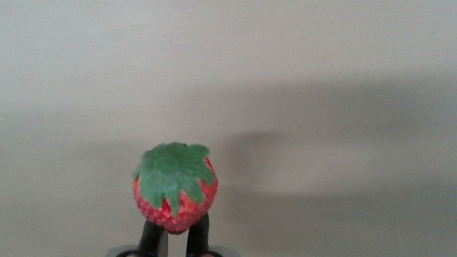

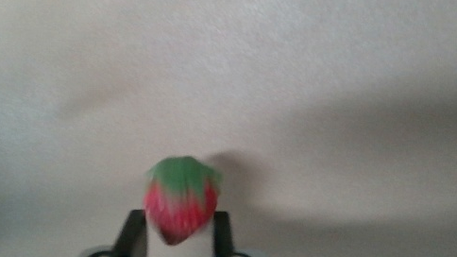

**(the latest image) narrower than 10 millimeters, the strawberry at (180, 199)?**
no

